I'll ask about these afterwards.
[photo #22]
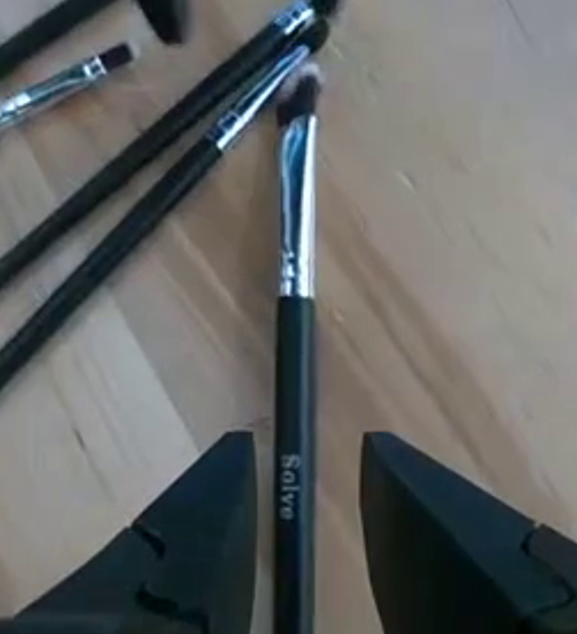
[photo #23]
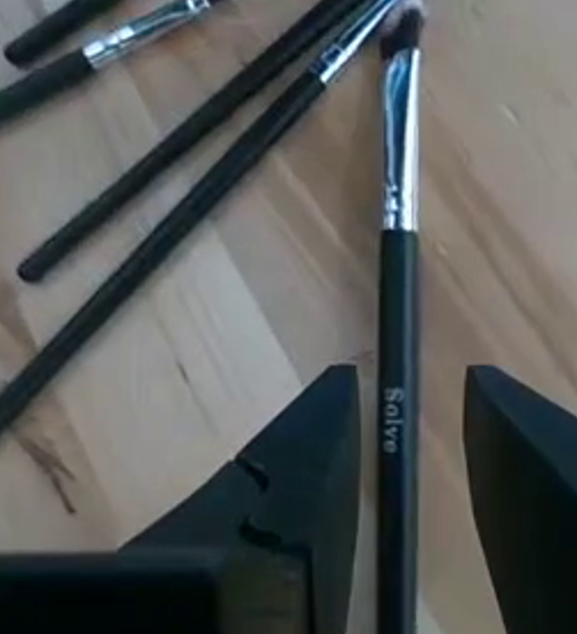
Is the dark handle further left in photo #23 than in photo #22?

no

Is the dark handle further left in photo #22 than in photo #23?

yes

